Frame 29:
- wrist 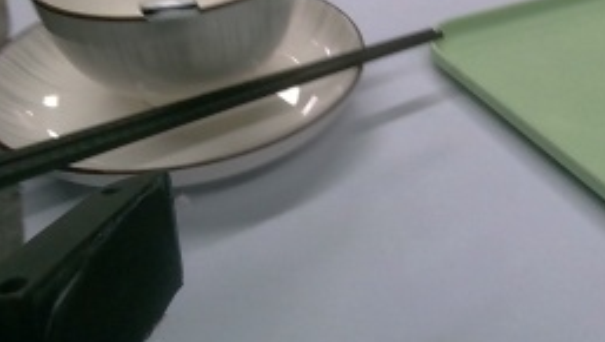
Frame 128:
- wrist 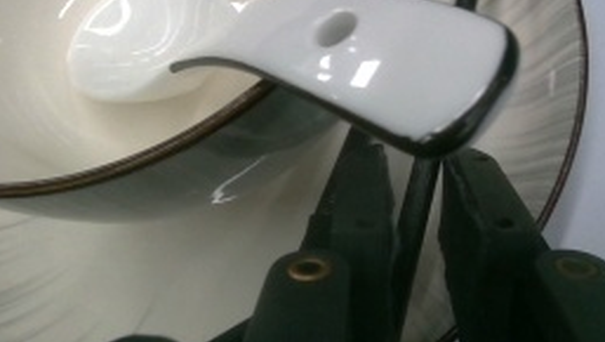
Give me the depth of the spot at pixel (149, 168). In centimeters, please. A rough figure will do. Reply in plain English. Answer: The spot at pixel (149, 168) sits about 8 cm away.
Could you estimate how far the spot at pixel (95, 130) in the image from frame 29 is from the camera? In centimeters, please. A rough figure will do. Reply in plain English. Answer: Close to 19 cm.
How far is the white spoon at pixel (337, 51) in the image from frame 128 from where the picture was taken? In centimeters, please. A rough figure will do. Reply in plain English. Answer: Looks like 6 cm.
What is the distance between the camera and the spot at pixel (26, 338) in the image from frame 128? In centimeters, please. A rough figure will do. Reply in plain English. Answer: 13 cm, roughly.
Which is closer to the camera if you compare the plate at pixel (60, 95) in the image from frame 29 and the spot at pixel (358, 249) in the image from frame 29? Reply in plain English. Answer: Going with the spot at pixel (358, 249) in the image from frame 29.
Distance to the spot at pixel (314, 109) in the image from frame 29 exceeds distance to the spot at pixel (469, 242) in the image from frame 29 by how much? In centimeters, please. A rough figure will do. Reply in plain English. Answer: 5 cm.
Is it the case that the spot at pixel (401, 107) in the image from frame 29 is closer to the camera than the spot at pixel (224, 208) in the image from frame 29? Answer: Nope.
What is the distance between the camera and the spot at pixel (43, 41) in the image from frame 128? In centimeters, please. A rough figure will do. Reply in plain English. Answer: Estimated at 14 cm.
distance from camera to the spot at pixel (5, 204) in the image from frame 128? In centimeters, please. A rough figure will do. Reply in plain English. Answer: The depth is 8 cm.
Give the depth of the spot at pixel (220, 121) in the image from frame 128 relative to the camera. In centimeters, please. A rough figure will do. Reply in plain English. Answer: 7 cm or so.
